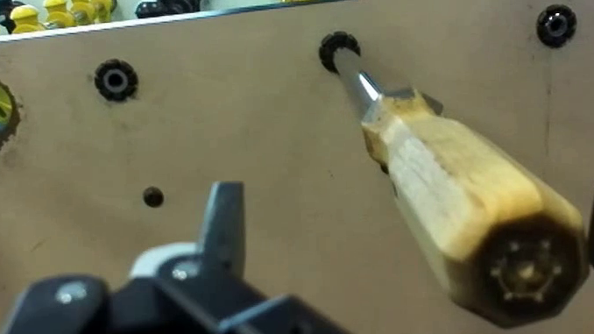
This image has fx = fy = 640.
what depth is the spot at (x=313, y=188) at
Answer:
about 0.441 meters
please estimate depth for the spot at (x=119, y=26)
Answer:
about 0.398 meters
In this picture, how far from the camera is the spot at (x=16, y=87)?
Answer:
about 0.404 meters
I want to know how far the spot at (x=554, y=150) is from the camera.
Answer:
about 0.448 meters
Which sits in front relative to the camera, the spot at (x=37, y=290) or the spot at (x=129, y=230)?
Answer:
the spot at (x=37, y=290)
